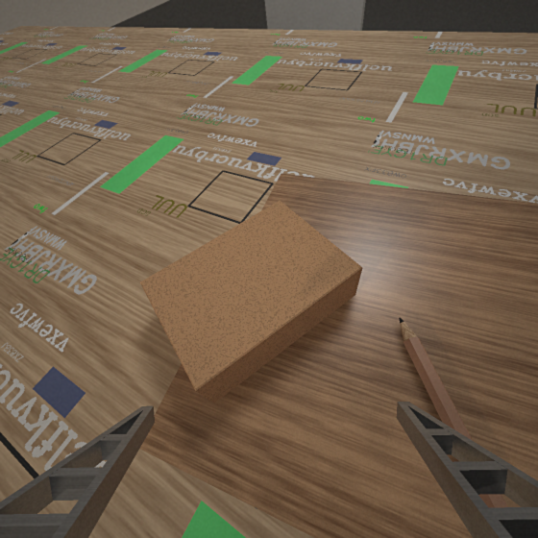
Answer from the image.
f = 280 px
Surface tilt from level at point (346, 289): 90°
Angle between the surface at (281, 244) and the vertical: 90°
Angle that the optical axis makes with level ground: 54°
